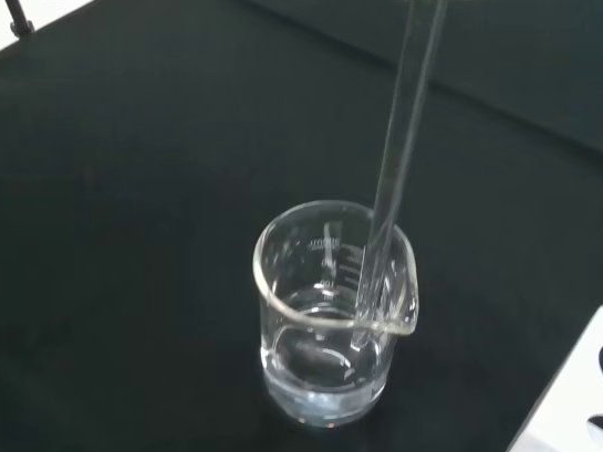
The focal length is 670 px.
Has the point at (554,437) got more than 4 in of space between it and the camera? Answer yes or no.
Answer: yes
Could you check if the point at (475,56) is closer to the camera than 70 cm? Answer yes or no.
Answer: yes
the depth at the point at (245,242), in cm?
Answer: 41 cm
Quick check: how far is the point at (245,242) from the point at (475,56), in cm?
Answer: 26 cm
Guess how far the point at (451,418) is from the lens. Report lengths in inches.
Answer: 13 in
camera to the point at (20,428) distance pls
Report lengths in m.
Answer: 0.33 m
